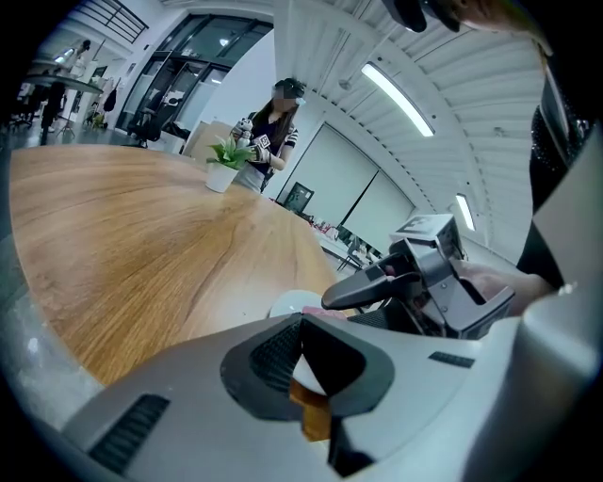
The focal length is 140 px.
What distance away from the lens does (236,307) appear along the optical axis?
0.15 m

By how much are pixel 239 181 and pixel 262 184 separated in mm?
210

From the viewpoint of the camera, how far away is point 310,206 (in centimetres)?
337.4

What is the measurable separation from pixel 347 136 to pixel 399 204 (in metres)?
2.36

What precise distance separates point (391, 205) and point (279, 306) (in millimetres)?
4344

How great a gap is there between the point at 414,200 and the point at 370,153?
1.86 meters

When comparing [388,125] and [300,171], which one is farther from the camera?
[300,171]

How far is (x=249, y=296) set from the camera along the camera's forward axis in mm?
174

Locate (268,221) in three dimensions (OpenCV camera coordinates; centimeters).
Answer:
(-11.8, -7.7, 48.9)

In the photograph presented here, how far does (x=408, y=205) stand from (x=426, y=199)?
627 millimetres

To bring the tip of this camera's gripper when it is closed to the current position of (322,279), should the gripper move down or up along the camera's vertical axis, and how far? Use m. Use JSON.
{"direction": "down", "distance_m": 0.034}

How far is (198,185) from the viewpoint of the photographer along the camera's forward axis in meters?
0.40

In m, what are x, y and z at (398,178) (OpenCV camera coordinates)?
(2.496, -1.696, 3.089)

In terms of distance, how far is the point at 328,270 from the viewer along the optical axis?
41.3 cm

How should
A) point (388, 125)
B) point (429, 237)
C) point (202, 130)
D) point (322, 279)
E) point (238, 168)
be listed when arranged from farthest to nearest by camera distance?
point (202, 130), point (388, 125), point (238, 168), point (322, 279), point (429, 237)

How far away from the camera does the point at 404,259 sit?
0.442 ft

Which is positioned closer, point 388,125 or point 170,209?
point 170,209

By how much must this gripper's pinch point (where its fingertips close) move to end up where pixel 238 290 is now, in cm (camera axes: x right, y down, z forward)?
(-9.0, 0.8, 6.2)

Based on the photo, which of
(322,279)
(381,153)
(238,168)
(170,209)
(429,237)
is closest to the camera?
(429,237)

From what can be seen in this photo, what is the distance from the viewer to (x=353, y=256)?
2.94 m

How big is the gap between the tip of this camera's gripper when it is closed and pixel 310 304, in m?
0.11

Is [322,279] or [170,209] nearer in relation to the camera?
[170,209]

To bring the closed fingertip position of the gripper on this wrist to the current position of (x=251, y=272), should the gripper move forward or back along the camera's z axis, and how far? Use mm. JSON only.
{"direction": "forward", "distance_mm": 107}

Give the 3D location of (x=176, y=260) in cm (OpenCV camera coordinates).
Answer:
(-15.8, 2.1, 14.6)

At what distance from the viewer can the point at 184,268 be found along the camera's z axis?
0.14 metres

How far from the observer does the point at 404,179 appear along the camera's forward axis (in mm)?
3088

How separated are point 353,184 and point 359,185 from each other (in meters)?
0.16
